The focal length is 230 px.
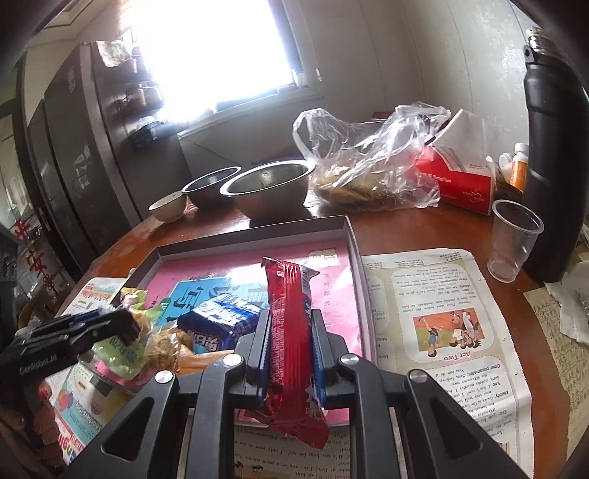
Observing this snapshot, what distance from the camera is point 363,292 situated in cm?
17.8

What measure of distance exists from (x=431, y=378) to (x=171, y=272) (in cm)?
33.4

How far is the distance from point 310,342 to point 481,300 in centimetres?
18.6

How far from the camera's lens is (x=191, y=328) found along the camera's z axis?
0.16m

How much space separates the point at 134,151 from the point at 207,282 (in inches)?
39.80

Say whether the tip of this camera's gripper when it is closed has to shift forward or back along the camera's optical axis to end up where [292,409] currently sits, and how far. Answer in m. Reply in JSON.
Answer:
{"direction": "back", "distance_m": 0.053}

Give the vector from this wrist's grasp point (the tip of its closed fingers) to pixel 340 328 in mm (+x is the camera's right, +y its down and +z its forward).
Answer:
(39, 21, 47)

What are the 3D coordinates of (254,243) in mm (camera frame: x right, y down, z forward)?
(-50, -18, 296)

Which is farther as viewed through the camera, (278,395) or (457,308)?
(457,308)

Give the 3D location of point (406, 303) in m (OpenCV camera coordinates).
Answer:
(0.106, 0.042, 0.188)

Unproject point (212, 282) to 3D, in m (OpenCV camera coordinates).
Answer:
(-0.096, 0.030, 0.262)

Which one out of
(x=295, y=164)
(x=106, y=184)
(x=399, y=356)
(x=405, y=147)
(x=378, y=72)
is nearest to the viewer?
(x=399, y=356)

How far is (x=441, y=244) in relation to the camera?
23.9 centimetres

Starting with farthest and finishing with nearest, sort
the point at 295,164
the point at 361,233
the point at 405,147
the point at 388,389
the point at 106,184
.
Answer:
the point at 106,184, the point at 295,164, the point at 361,233, the point at 405,147, the point at 388,389

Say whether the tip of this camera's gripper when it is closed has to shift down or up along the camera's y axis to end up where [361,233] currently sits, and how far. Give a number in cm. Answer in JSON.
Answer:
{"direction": "up", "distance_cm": 7.0}

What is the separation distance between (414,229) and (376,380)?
26.7 centimetres

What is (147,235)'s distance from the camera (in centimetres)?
50.7

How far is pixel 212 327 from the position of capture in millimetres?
156

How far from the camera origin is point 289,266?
0.13 m

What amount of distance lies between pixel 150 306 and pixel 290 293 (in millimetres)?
232

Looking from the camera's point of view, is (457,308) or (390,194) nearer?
(457,308)

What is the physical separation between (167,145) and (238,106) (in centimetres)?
47.1

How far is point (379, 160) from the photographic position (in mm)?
240

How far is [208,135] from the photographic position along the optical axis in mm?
1171

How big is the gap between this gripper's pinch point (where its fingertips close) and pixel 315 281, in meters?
0.10

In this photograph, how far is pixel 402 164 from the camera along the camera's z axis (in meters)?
0.24

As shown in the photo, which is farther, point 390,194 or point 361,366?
point 390,194
